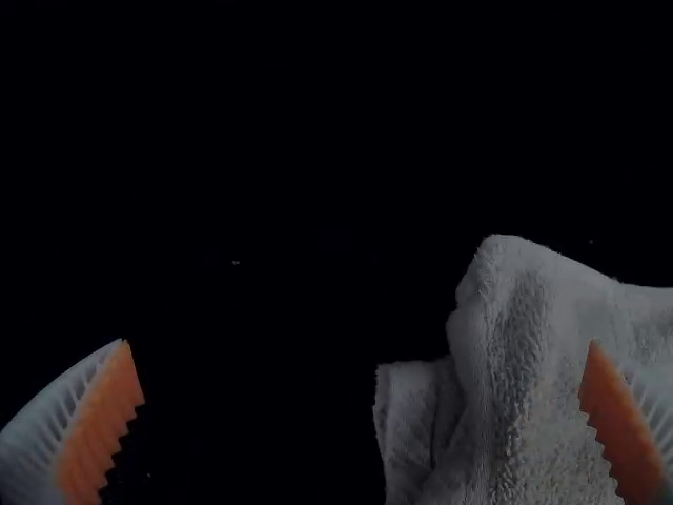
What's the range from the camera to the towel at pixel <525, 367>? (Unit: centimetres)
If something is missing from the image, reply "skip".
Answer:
approx. 15.8cm
